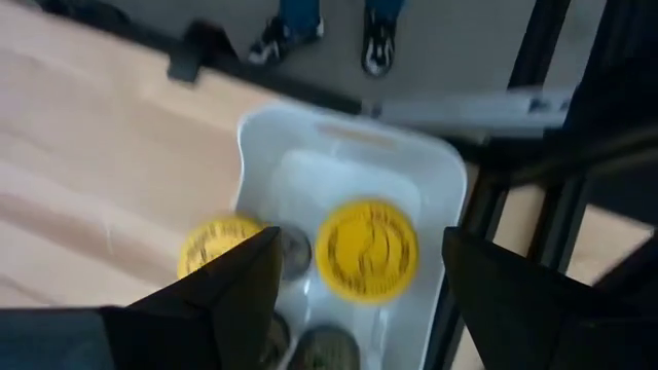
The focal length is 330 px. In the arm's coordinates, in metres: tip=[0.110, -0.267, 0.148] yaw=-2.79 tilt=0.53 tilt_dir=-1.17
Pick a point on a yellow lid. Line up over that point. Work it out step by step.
Yellow lid: at (366, 245)
Spot straight below the gripper: (356, 247)
Gap right in the picture ≈ 0.005 m
Gap up in the picture ≈ 0.001 m
Picture right, in the arm's axes = (cos(yaw), sin(yaw)) = (cos(-2.79), sin(-2.79)) = (-0.939, -0.344)
Picture up, in the arm's axes = (-sin(yaw), cos(yaw)) = (0.344, -0.939)
Move = gap right * picture right + gap up * picture up = 0.005 * (-0.939, -0.344) + 0.001 * (0.344, -0.939) = (-0.004, -0.003) m
Target = tip + move = (0.110, -0.267) + (-0.004, -0.003) = (0.106, -0.270) m
Distance to move = sqrt((-0.004)^2 + (-0.003)^2) = 0.005 m
Lined up already (within 0.02 m)? 0.005 < 0.02, so yes
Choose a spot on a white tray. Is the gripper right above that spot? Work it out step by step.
White tray: at (325, 158)
Spot straight below the gripper: (356, 247)
Gap right in the picture ≈ -0.020 m
Gap up in the picture ≈ 0.071 m
Picture right, in the arm's axes = (cos(yaw), sin(yaw)) = (cos(-2.79), sin(-2.79)) = (-0.939, -0.344)
Picture up, in the arm's axes = (-sin(yaw), cos(yaw)) = (0.344, -0.939)
Move = gap right * picture right + gap up * picture up = -0.020 * (-0.939, -0.344) + 0.071 * (0.344, -0.939) = (0.043, -0.060) m
Target = tip + move = (0.110, -0.267) + (0.043, -0.060) = (0.153, -0.327) m
Distance to move = sqrt(0.043^2 + (-0.060)^2) = 0.074 m
Lined up (within 0.02 m)? 0.074 >= 0.02, so no
